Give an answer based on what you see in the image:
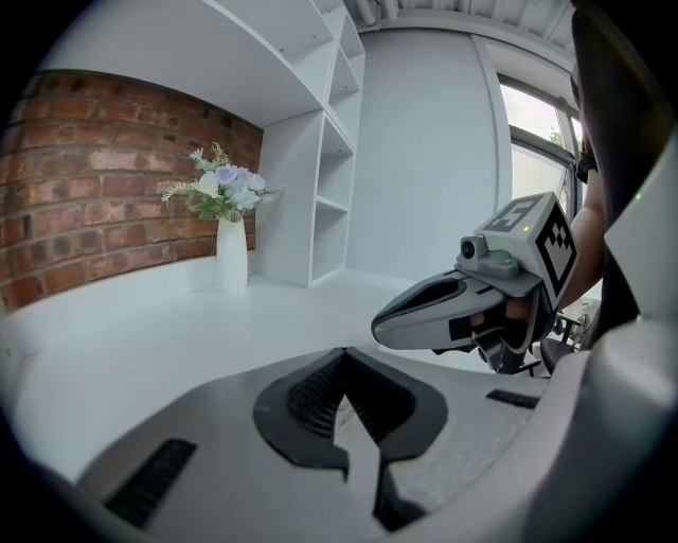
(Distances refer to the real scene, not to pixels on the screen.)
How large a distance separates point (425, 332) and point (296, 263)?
40.5 centimetres

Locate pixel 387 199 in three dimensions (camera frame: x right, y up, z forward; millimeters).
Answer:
(202, 309, 646)

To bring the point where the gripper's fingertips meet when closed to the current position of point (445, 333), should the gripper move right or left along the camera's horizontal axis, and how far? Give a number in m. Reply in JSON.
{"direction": "right", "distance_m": 0.065}

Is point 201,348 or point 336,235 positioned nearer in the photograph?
point 201,348

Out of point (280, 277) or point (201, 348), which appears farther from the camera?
point (280, 277)

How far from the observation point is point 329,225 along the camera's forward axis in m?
0.677

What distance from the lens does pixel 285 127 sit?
373 millimetres

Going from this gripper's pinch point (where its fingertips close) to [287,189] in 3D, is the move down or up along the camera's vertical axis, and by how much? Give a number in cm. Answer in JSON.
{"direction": "up", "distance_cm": 28.6}

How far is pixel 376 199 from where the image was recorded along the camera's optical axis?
0.652m

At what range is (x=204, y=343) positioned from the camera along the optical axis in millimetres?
195

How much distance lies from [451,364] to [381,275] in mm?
489

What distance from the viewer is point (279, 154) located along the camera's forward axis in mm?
400

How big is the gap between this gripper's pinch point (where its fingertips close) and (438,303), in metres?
0.072

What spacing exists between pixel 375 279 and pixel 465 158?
721mm

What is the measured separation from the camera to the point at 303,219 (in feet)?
1.364

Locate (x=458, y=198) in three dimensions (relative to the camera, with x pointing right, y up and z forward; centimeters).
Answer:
(52.6, 32.3, 58.6)

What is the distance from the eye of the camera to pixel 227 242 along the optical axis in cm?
32.3

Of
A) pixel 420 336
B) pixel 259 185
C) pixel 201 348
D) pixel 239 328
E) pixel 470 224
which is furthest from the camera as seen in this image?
pixel 470 224

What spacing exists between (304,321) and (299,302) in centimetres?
7.7

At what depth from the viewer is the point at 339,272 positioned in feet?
2.135

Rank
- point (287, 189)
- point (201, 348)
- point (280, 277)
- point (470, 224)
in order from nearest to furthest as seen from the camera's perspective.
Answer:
point (201, 348) < point (287, 189) < point (280, 277) < point (470, 224)

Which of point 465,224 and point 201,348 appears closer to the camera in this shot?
point 201,348

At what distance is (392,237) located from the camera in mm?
676

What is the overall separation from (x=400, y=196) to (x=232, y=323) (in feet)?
2.395

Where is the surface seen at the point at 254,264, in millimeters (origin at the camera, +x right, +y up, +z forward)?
(-296, 22, 516)

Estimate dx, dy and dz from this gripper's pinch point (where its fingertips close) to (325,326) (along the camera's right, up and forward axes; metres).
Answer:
(-0.036, -0.051, 0.184)

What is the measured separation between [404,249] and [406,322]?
626 mm
